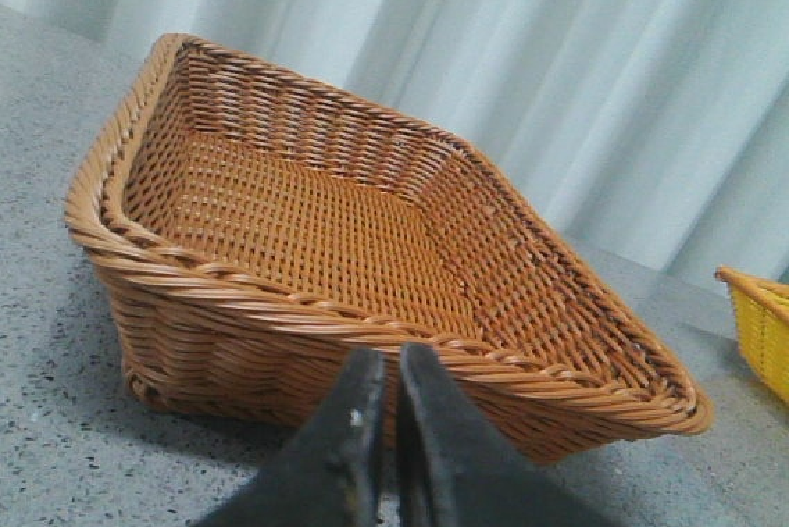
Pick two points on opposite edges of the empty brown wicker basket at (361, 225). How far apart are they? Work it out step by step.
Real span ≈ 23.0 cm
Edges: (72, 182), (710, 423)
Apparent span = sqrt((710 - 72)^2 + (423 - 182)^2) = 682 px
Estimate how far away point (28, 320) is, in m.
0.241
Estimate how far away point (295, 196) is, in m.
0.422
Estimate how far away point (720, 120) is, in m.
0.721
